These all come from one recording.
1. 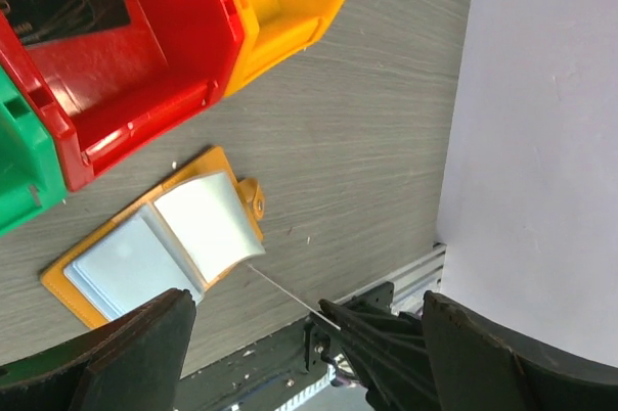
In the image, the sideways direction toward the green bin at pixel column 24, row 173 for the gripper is left.
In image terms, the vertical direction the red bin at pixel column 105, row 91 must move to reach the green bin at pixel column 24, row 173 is down.
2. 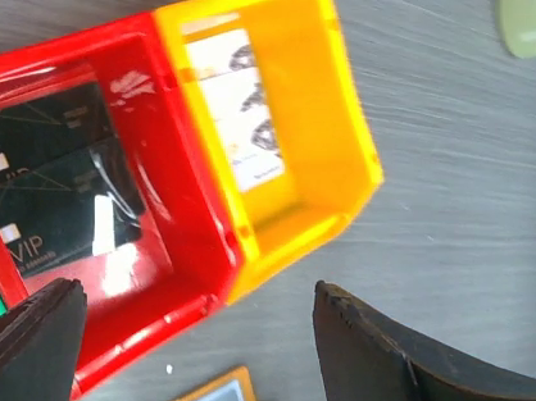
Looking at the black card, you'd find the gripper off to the right in this shot.
